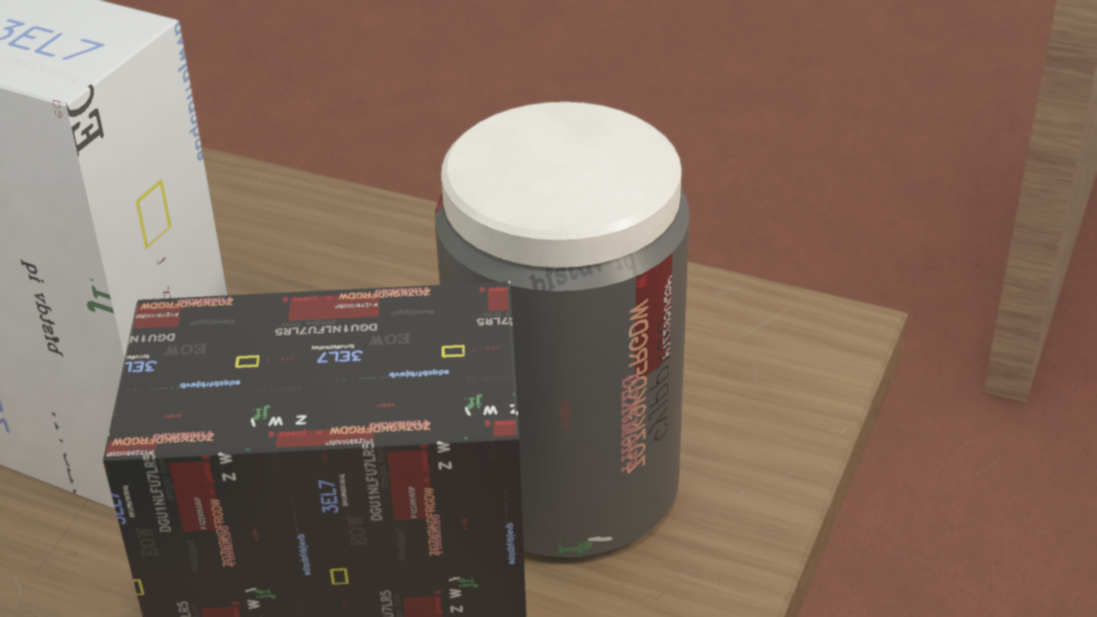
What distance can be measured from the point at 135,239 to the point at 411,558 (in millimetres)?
189

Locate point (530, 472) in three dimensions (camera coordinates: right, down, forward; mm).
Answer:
(-7, 58, 605)

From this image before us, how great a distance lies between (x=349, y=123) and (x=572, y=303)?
1507 mm

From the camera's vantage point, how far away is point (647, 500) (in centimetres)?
62.8

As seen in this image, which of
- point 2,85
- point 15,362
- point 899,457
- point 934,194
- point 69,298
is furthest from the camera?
point 934,194

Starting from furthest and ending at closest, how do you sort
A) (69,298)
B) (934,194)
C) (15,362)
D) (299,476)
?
1. (934,194)
2. (15,362)
3. (69,298)
4. (299,476)

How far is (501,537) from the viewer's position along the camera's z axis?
454 millimetres

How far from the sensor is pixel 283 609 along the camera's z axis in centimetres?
46.8

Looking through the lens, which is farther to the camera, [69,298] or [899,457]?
[899,457]

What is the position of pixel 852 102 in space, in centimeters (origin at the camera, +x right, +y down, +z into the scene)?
(36.3, -24.6, 204.0)

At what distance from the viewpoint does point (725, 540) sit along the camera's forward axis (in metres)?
0.643

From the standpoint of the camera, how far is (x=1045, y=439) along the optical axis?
1584mm

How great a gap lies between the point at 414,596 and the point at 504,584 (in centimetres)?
2.5

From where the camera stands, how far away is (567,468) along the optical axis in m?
0.601

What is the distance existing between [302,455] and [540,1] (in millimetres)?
1869

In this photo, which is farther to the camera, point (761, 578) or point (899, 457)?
point (899, 457)

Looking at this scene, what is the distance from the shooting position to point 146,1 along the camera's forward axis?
89.32 inches

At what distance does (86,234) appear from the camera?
56.7cm

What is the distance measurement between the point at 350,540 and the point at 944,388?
4.150 ft

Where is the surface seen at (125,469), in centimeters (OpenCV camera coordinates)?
(-10.7, 4.1, 43.1)

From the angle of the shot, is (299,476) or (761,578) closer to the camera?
(299,476)

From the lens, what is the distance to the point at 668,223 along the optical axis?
0.564 m

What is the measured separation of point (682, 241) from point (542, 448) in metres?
0.089
